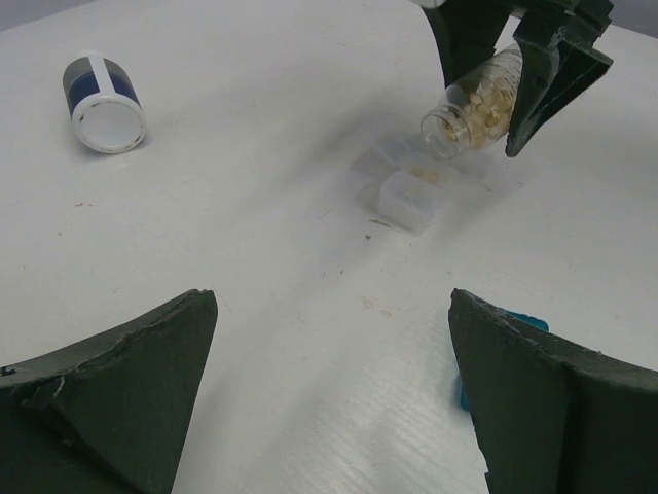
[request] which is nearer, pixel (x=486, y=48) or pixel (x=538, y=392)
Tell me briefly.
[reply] pixel (x=538, y=392)
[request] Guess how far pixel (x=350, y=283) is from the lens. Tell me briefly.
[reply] Somewhere near 0.259 meters.
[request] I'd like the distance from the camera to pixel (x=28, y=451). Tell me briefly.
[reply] That's 0.062 meters.
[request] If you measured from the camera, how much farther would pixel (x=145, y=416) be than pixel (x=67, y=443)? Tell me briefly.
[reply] Pixel (x=145, y=416) is farther by 0.028 meters.
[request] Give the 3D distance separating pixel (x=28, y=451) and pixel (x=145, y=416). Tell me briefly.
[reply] About 0.036 meters apart.
